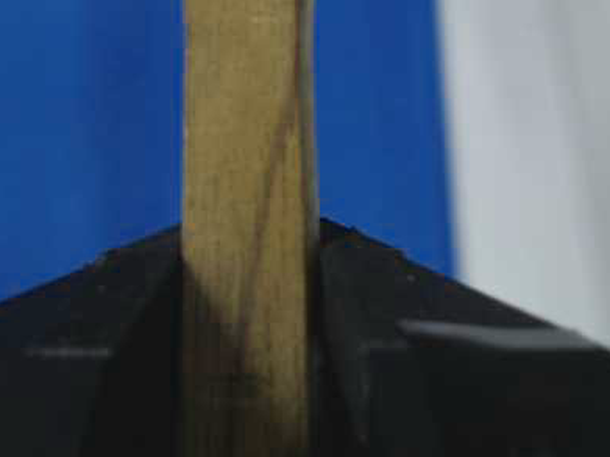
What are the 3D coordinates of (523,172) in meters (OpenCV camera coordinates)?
(0.067, -0.017, 0.314)

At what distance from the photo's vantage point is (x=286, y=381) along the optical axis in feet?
0.40

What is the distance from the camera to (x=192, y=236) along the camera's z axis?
123 mm

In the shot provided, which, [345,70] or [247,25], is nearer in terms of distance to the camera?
[247,25]

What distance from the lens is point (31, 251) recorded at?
0.30m

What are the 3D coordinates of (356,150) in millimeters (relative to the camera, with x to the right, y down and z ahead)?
(16, -24, 316)

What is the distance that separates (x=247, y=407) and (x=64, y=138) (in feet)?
0.68

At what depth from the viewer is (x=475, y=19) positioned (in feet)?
1.09

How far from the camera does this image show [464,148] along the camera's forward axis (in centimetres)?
31.7

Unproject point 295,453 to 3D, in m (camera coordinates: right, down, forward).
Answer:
(-0.001, 0.026, 0.120)

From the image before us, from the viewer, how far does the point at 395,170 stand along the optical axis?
31.4 cm

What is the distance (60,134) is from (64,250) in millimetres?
39

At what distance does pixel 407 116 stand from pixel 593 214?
6.4cm

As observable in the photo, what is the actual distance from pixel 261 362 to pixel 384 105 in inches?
8.28

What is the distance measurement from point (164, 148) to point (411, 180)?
3.00 inches

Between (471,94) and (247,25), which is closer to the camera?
(247,25)

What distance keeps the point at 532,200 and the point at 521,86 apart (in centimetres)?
3.9

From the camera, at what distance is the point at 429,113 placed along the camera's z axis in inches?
12.62

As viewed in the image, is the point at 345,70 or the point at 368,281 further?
the point at 345,70

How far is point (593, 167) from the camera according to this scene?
0.31 metres

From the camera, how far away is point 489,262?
0.30m
